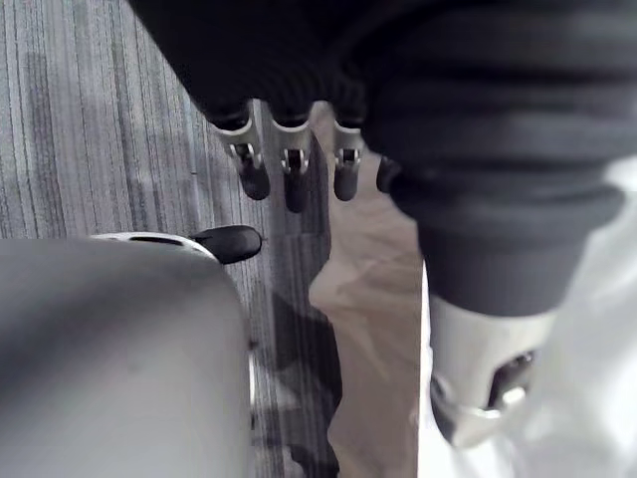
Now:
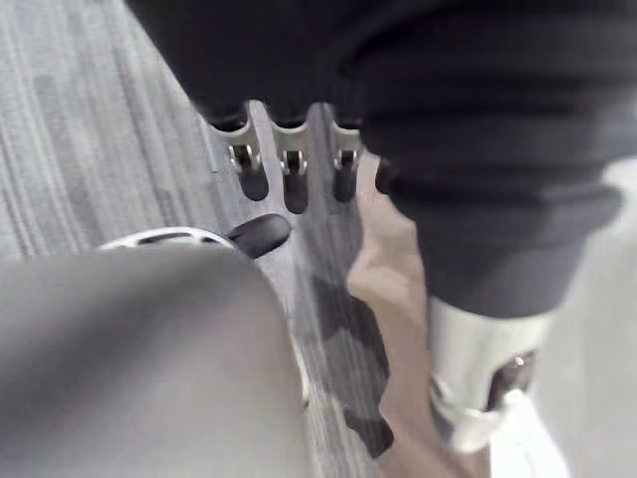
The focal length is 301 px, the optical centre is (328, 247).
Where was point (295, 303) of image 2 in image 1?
[255, 318]
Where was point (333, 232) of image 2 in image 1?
[304, 251]
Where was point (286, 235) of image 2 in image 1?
[256, 245]
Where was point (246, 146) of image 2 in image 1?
on the gripper
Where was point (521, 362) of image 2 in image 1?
on the gripper
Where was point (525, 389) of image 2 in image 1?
on the gripper
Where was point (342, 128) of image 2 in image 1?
on the gripper
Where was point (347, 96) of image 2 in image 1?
on the gripper
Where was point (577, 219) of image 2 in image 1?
on the gripper
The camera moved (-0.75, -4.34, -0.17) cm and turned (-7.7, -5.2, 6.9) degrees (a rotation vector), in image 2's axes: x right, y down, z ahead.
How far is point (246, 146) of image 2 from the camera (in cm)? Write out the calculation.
Match in image 1: it moves with the camera, so can't triangulate
Estimated depth ~ 14.2 cm
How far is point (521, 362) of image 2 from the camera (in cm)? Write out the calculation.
Match in image 1: it moves with the camera, so can't triangulate
Estimated depth ~ 6.4 cm
